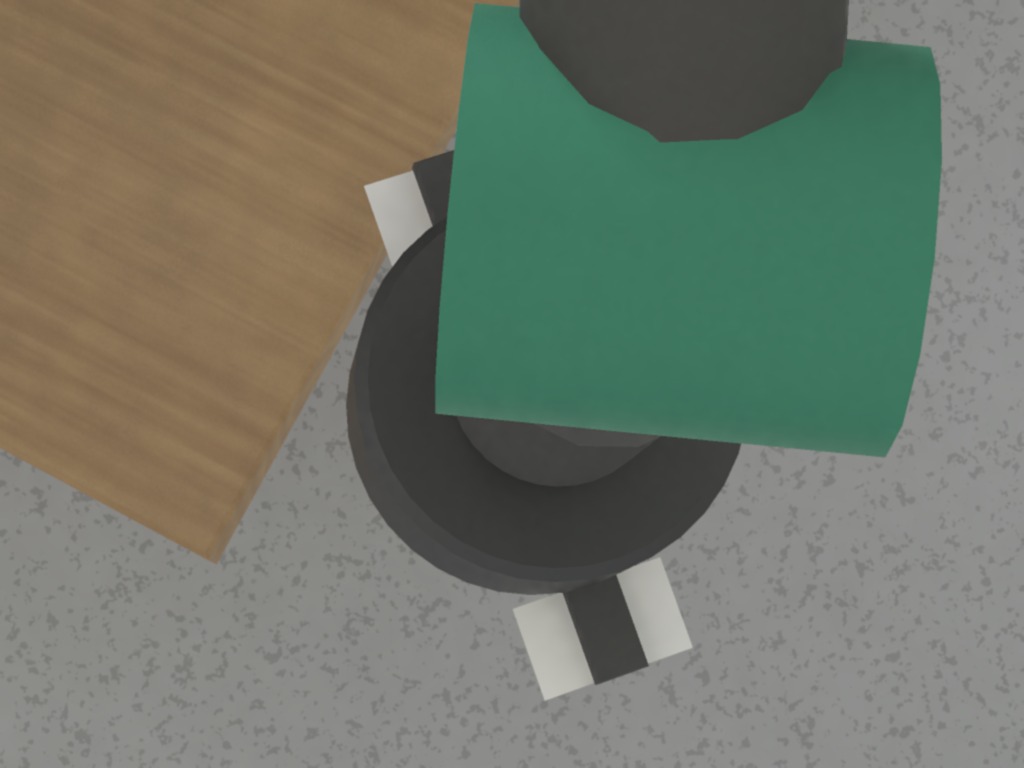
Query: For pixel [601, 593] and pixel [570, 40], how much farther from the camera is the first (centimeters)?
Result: 20.3 cm
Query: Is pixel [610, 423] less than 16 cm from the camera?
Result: No
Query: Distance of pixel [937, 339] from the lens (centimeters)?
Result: 154.8 cm
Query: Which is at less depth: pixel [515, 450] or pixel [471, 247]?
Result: Pixel [471, 247]
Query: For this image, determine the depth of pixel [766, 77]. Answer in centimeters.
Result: 32.5 cm
